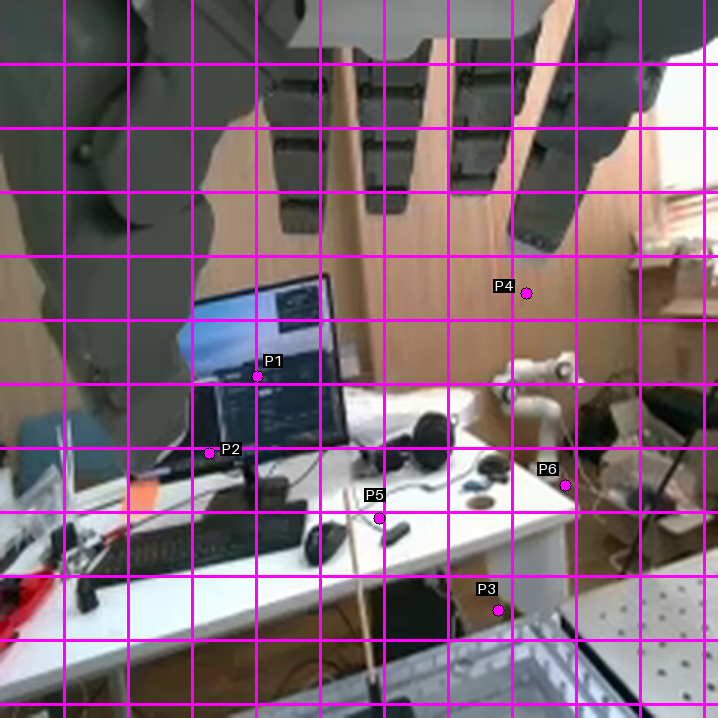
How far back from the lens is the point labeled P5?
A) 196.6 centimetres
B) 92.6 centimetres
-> B)
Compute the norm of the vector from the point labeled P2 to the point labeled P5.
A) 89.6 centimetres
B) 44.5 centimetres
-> B)
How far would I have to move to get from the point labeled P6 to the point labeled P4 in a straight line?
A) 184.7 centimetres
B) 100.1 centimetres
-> B)
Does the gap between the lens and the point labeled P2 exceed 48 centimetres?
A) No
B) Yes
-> B)
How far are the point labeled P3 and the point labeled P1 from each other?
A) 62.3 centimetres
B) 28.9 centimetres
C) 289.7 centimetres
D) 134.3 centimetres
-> D)
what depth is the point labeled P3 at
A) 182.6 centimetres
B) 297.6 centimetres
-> A)
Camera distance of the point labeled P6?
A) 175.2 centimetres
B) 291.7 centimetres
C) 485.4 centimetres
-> B)
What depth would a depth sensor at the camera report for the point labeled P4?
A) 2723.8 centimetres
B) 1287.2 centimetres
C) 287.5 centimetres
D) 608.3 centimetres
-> C)
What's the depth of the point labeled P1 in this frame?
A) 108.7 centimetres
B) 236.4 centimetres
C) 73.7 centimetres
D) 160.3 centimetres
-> A)
